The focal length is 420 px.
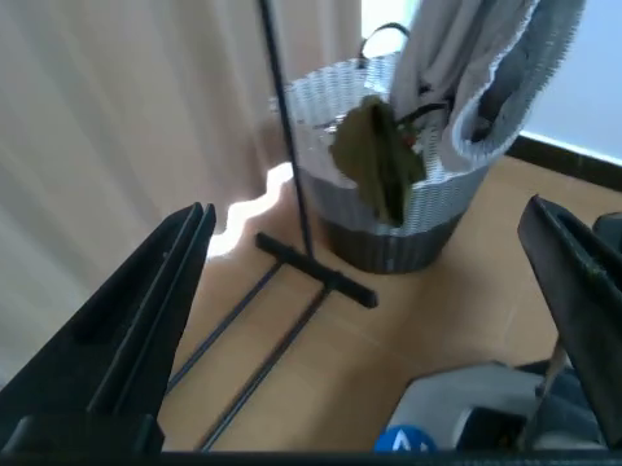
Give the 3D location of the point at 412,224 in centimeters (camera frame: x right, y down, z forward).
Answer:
(23.4, -2.1, 96.3)

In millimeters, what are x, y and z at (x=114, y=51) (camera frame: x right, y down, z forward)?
(-362, -337, 796)

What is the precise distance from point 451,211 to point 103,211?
0.758 metres

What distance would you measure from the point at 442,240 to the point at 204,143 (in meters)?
0.644

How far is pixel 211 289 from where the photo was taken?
114.2 centimetres

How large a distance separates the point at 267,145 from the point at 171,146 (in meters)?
0.344

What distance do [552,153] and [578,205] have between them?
0.207 metres

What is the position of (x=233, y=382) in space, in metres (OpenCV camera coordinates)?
(-0.174, 0.339, 0.969)

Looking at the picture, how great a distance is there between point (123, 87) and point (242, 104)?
33.2 centimetres

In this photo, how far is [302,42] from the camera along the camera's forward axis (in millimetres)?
1220

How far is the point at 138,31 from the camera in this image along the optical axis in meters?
0.810

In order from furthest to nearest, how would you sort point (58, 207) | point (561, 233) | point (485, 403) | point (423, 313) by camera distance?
point (423, 313) > point (58, 207) > point (485, 403) > point (561, 233)

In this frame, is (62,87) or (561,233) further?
(62,87)

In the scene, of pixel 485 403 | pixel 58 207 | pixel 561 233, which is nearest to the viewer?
pixel 561 233

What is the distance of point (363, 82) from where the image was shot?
1.027 meters

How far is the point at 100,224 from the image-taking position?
2.968ft

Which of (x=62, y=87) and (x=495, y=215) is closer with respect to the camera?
(x=62, y=87)

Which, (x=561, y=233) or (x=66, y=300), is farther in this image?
(x=66, y=300)

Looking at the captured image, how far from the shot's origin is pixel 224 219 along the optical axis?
3.997 feet

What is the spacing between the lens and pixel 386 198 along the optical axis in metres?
0.806

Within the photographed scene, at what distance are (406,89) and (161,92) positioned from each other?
0.508 metres

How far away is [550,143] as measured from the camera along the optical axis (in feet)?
4.437

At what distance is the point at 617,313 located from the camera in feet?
0.432
